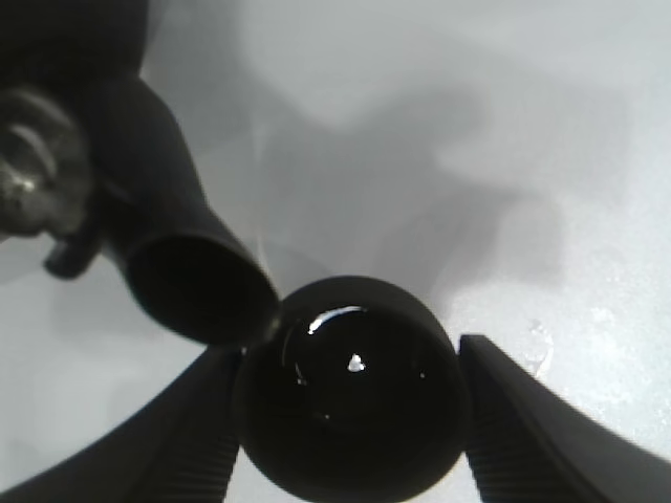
- Please give distance of the spot at (369, 232) from the spot at (411, 72). (in millimetres) Answer in a sentence.
- A straight line from the spot at (369, 232) to the spot at (411, 72) would be 45 millimetres long.
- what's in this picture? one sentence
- A glossy dark round object sits between two dark gripper fingers, with a dark open-ended cylinder to its upper left and a pale grey surface behind.
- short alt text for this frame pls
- Dark round object between gripper fingers
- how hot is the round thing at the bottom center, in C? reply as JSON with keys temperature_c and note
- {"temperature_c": null, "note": "can't tell temperature from a photo"}
